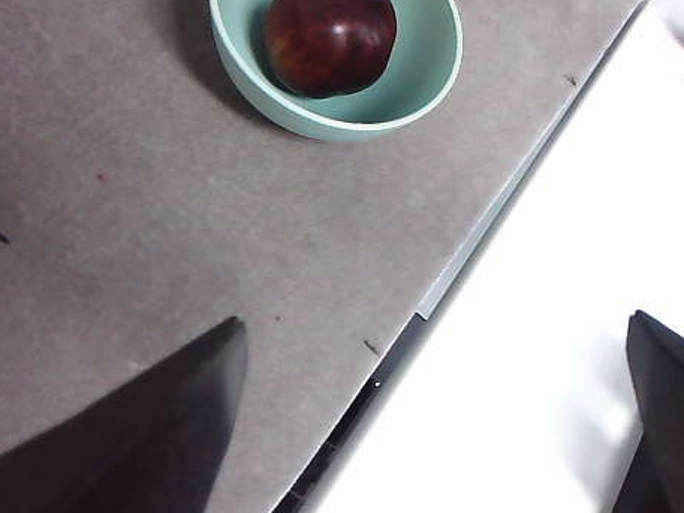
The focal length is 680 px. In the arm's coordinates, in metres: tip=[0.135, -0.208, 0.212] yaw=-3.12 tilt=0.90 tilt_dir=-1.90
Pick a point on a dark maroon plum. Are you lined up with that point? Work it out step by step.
Dark maroon plum: pixel (330, 23)
Going straight down, the gripper lands at: (260, 437)
Error right in the picture: about 0.001 m
Error up in the picture: about 0.169 m
Picture right, in the arm's axes = (cos(yaw), sin(yaw)) = (cos(-3.12), sin(-3.12)) = (-1.000, -0.022)
Picture up, in the arm's axes = (-sin(yaw), cos(yaw)) = (0.022, -1.000)
Move = error right * picture right + error up * picture up = 0.001 * (-1.000, -0.022) + 0.169 * (0.022, -1.000) = (0.003, -0.169) m
Target = tip + move = (0.135, -0.208) + (0.003, -0.169) = (0.138, -0.377) m
Distance to move = sqrt(0.003^2 + (-0.169)^2) = 0.169 m
Lined up (within 0.02 m)? 0.169 >= 0.02, so no
